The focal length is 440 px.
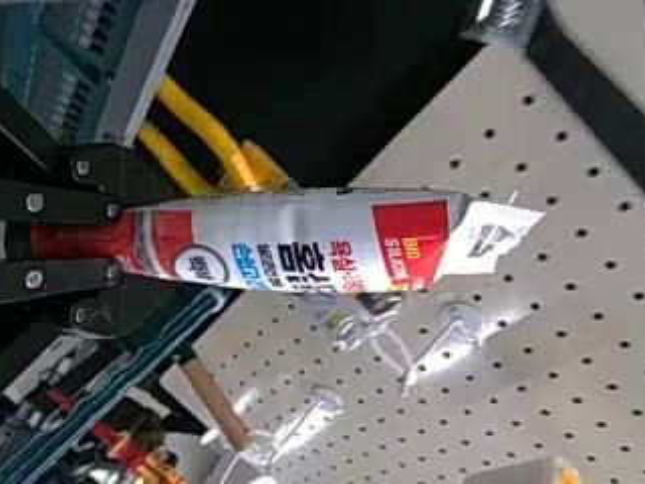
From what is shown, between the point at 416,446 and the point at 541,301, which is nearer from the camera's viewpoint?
the point at 541,301

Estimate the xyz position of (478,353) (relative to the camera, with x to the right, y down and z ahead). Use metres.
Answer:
(0.126, 0.090, 0.341)

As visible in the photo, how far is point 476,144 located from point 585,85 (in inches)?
2.67

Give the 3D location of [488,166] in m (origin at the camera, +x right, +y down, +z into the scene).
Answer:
(0.107, -0.049, 0.270)

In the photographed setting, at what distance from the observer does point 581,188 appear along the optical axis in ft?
0.828

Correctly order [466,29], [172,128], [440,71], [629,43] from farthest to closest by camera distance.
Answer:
[172,128] → [440,71] → [466,29] → [629,43]

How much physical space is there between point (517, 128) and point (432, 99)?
0.179 feet

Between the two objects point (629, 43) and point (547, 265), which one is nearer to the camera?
point (629, 43)

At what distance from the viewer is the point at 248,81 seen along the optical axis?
341 millimetres

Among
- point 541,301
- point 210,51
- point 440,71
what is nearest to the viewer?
point 440,71

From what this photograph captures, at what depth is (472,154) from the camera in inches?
10.68

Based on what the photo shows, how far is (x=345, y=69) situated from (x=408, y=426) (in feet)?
1.072

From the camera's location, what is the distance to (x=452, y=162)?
0.929 feet

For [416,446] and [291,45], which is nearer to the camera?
[291,45]

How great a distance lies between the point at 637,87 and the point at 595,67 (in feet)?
0.098

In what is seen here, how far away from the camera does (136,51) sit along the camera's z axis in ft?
0.786

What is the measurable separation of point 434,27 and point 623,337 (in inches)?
9.59

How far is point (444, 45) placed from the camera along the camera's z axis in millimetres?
265

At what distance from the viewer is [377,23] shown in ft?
0.911

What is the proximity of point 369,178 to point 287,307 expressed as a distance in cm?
15.9

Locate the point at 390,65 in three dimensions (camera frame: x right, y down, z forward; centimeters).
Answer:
(4.5, -11.8, 28.7)

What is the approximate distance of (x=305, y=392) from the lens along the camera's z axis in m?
0.458

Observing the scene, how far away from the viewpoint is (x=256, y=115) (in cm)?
35.2
